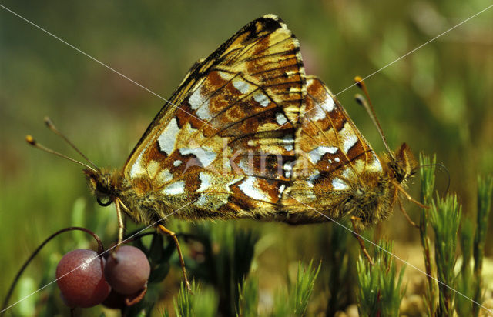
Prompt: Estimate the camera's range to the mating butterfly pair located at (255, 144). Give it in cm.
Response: 6.6

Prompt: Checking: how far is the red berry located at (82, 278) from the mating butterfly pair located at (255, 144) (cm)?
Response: 2.3

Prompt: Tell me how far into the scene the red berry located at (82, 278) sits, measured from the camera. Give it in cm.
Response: 5.1

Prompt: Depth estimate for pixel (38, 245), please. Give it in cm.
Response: 7.0

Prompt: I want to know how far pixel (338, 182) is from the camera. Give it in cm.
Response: 6.4

